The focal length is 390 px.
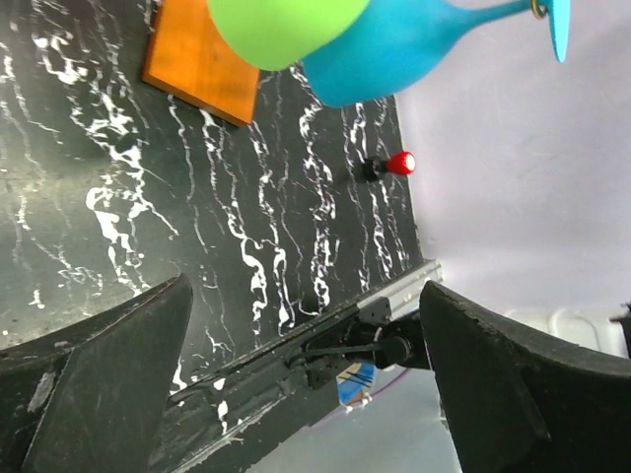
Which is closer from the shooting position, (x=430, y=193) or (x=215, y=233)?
(x=215, y=233)

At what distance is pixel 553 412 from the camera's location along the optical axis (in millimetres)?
67

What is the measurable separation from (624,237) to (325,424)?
50.2cm

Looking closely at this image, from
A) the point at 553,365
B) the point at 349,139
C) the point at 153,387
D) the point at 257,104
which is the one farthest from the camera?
the point at 349,139

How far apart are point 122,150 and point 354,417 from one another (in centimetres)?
48.6

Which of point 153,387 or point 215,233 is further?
point 215,233

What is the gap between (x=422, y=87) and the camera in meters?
0.70

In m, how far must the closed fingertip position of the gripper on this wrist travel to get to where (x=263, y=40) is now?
0.17

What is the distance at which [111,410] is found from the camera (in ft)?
0.30

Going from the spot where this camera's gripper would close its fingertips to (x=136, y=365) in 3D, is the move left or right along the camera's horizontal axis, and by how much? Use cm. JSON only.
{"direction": "left", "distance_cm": 4.4}

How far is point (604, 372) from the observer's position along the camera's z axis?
0.199 feet

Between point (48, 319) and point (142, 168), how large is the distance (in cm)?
15.8

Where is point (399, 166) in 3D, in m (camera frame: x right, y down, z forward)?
(0.138, -0.110, 0.581)

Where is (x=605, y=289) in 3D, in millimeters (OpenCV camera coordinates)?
(451, 76, 578)

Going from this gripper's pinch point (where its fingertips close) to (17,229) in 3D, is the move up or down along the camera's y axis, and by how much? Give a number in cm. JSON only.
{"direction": "up", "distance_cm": 2.7}

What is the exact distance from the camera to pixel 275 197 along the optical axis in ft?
1.62

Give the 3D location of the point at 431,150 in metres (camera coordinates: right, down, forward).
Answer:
(0.228, -0.164, 0.714)

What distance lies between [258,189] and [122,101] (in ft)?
0.57

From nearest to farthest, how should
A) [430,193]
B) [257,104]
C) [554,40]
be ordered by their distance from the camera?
[554,40], [257,104], [430,193]

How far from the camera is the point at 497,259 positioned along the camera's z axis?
0.68 meters

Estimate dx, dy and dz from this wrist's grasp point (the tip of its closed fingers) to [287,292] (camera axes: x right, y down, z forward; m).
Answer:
(-0.025, 0.050, 0.353)

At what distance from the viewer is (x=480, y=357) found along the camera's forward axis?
3.79 inches

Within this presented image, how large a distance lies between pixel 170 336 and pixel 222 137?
35.1 centimetres

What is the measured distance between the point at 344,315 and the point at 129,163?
1.172ft

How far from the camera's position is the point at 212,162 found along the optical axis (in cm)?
43.1

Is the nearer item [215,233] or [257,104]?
[215,233]

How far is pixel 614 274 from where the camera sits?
565 mm
